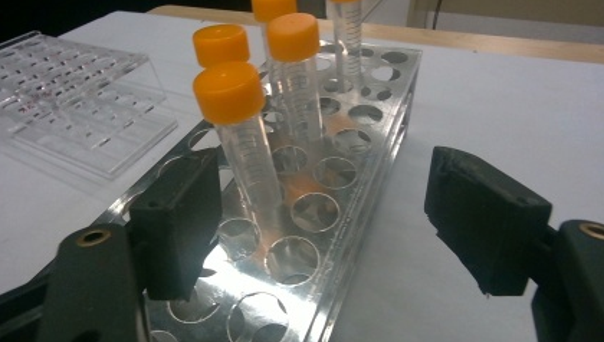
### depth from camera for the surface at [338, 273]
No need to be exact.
~11 centimetres

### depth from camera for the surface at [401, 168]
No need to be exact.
~24 centimetres

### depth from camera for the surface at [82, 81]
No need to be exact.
~23 centimetres

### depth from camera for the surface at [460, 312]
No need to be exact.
~16 centimetres

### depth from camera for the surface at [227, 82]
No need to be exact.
~9 centimetres

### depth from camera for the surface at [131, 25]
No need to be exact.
~51 centimetres

